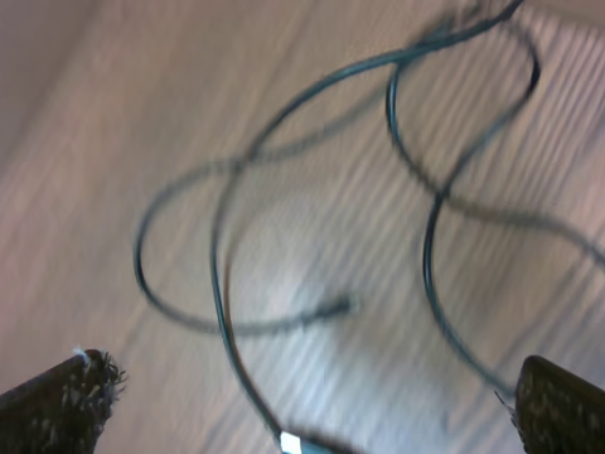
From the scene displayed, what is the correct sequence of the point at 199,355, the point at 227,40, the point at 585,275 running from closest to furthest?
the point at 585,275 → the point at 199,355 → the point at 227,40

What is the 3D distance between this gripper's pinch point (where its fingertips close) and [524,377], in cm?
4.7

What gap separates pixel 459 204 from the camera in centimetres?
24.7

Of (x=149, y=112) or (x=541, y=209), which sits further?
(x=149, y=112)

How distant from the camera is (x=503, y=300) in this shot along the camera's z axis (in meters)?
0.234

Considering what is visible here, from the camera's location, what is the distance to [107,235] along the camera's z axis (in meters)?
0.303

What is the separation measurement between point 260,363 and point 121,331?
10.4 cm

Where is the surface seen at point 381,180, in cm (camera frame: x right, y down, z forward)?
(5.1, -2.9, 26.0)

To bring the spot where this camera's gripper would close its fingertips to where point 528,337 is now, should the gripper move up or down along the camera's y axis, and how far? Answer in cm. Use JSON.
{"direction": "down", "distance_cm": 2.9}

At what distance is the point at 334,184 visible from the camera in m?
0.268

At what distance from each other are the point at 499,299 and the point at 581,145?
104 mm

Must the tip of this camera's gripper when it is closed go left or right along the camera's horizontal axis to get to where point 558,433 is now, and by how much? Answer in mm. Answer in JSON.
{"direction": "right", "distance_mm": 47}

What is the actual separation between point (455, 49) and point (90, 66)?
0.275 metres

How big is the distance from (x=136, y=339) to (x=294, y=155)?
0.167 metres

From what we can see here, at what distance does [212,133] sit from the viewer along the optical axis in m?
0.294

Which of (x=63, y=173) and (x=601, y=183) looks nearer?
(x=601, y=183)

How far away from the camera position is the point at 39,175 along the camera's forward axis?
32.5cm

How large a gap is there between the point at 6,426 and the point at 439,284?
221mm

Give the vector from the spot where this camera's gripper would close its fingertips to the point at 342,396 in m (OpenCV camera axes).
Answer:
(0.020, 0.069, 0.155)

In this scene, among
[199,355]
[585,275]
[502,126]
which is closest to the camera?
[585,275]

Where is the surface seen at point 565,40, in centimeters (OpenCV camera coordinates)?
(16.3, -11.5, 24.4)

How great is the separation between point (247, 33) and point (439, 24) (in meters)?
0.134

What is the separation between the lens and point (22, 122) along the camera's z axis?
0.331 metres

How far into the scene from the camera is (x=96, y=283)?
0.986 ft

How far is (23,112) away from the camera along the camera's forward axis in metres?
0.328

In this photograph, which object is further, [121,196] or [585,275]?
[121,196]

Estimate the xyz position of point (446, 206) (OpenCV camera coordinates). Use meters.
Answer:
(0.089, -0.013, 0.249)
